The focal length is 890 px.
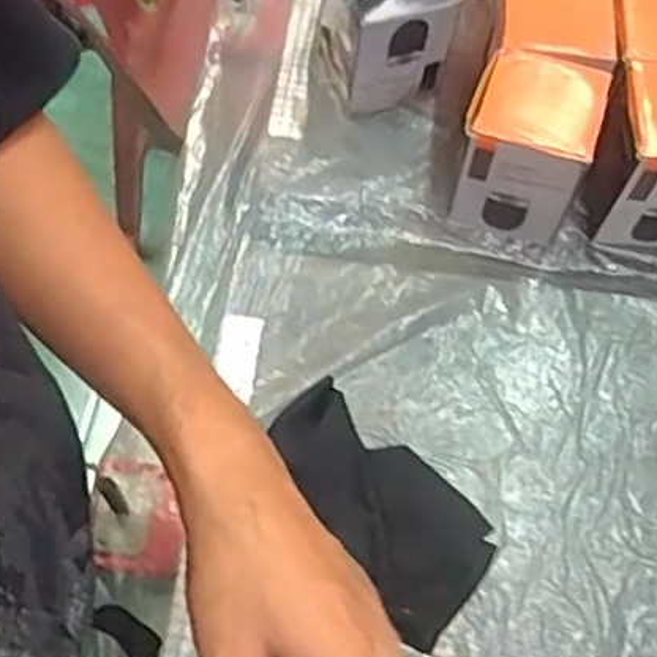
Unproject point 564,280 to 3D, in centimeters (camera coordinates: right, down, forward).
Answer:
(19.8, -4.1, 75.3)

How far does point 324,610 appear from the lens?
0.365 metres

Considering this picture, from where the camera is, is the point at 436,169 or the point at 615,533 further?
the point at 436,169

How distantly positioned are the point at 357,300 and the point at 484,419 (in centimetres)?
13.8

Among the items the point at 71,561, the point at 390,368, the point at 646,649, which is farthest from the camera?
the point at 390,368

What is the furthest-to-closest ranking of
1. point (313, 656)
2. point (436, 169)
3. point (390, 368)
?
point (436, 169), point (390, 368), point (313, 656)

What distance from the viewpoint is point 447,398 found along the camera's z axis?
700 mm

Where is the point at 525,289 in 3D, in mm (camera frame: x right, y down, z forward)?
(163, -32, 745)

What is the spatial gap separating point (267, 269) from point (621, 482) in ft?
1.053

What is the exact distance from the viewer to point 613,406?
0.702m

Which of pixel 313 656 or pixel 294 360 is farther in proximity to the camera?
pixel 294 360

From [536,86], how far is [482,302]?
6.95 inches

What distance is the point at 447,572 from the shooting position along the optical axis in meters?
0.640

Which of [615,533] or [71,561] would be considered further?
[615,533]

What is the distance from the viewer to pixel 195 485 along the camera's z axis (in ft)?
1.232

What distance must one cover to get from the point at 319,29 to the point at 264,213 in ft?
0.670

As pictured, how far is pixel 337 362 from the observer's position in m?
0.693

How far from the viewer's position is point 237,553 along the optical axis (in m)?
0.368

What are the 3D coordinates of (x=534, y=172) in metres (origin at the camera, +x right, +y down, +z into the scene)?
(0.157, -0.119, 0.678)

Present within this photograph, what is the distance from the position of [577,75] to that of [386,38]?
0.508ft

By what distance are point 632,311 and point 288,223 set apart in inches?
11.60

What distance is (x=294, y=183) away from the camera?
76.9 cm

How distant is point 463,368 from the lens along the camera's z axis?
71.4 centimetres
